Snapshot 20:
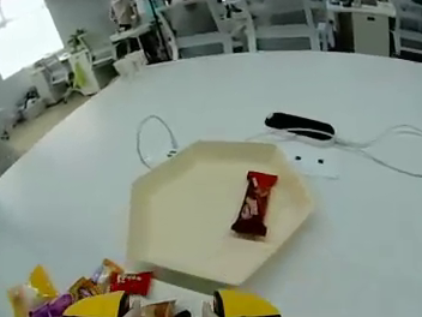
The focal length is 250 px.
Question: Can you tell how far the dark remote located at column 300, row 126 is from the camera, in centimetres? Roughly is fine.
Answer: 38

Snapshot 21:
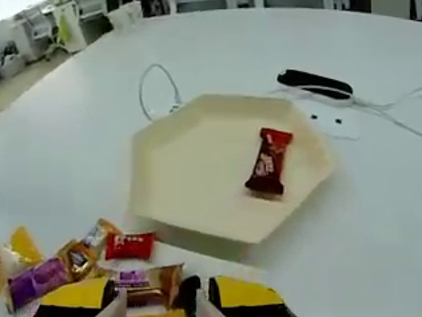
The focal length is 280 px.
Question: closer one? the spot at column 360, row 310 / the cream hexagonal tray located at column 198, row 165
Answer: spot at column 360, row 310

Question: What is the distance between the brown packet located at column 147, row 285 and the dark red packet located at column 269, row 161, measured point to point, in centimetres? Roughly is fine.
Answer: 16

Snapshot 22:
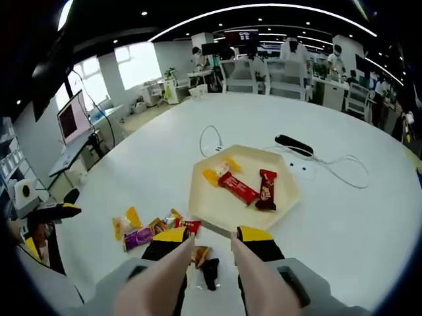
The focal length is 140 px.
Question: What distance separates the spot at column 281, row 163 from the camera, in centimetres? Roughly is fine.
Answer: 28

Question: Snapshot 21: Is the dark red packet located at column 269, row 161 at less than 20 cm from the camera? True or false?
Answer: false

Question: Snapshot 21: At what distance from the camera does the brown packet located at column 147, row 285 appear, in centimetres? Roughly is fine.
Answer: 19

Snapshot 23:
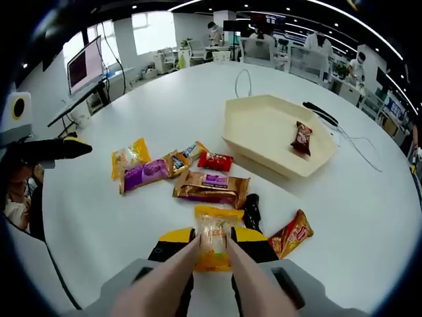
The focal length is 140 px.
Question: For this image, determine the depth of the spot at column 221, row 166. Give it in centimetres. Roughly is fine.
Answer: 18

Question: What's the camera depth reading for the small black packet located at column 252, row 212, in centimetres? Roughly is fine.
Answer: 13

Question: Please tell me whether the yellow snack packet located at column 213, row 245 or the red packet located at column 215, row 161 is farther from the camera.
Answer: red packet

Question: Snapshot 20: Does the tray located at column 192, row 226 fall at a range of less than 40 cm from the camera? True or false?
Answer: true

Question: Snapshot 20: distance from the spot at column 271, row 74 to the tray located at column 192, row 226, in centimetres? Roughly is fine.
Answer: 49

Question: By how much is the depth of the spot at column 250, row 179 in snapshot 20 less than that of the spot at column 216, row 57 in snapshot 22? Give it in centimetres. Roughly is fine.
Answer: 262

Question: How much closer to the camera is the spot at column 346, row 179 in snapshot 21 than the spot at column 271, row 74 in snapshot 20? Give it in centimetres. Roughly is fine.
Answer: 36

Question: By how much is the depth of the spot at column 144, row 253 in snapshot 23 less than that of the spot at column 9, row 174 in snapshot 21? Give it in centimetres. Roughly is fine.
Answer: 24

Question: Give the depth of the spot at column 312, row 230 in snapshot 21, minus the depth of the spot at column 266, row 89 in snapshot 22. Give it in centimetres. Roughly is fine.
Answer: -121

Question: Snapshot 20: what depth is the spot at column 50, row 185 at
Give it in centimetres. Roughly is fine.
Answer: 41

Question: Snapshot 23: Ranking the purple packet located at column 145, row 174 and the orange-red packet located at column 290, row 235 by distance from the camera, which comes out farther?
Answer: purple packet

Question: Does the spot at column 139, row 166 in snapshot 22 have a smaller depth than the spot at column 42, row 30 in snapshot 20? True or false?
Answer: true

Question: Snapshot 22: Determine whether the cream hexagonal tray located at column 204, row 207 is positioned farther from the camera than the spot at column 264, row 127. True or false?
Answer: false

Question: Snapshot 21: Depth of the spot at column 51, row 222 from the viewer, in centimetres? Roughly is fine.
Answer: 27

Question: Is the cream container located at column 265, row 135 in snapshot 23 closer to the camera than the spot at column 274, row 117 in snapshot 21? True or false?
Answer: true

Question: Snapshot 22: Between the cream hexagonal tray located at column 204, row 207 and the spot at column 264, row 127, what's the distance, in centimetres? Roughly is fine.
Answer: 34

